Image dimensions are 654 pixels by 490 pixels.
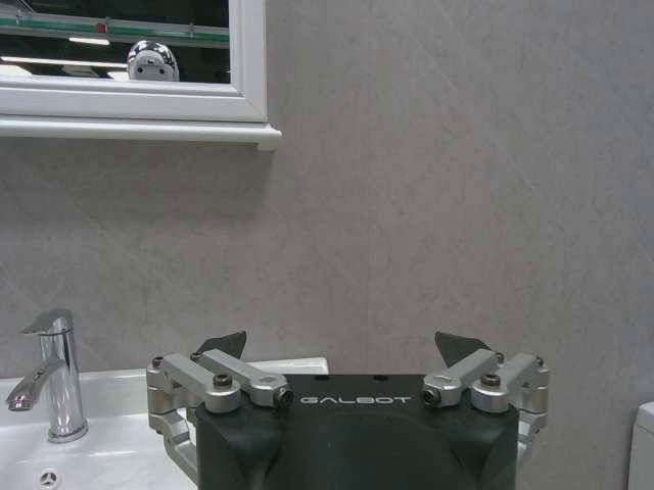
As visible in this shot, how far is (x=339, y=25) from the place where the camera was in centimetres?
63.7

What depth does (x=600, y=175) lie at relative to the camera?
0.747 m

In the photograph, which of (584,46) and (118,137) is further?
(584,46)

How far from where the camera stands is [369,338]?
711mm

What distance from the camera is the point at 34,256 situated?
602mm

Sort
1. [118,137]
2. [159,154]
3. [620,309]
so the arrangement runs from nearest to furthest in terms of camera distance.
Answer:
[118,137] < [159,154] < [620,309]

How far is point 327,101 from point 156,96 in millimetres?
266

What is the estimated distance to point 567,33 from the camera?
70.4 cm

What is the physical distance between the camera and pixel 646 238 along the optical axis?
78.1 cm

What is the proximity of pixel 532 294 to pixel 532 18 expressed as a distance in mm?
497

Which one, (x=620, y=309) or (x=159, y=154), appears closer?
(x=159, y=154)

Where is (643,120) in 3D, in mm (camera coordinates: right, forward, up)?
(615, 750, 243)

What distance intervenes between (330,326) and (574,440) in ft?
1.916

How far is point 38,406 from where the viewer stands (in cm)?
59.9

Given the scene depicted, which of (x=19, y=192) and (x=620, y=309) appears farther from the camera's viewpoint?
(x=620, y=309)

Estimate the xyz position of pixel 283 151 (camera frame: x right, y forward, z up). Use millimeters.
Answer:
(-60, 646, 157)

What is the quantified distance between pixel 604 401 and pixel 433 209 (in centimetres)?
55.7

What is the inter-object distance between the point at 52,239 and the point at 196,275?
22.0cm

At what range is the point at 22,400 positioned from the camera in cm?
46.1

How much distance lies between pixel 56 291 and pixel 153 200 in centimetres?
20.5

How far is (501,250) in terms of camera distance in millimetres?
732

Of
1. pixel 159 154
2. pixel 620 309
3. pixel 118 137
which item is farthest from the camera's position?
pixel 620 309

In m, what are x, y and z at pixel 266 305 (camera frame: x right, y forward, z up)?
(-0.092, 0.672, -0.097)
